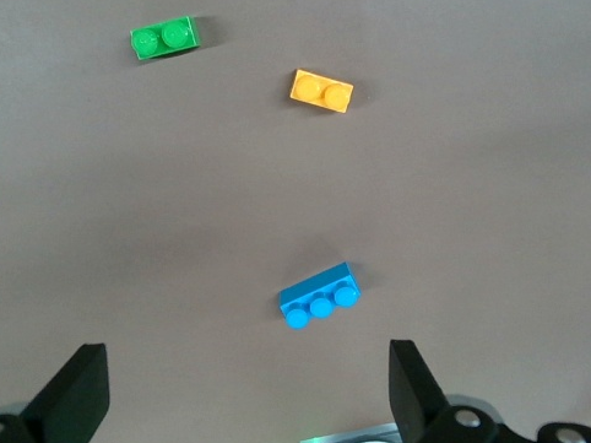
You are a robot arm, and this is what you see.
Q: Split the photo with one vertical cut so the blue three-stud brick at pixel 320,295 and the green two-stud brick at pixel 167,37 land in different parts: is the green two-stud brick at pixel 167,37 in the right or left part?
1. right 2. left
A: 2
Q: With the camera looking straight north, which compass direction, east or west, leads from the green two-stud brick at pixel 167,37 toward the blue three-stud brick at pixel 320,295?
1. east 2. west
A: 1
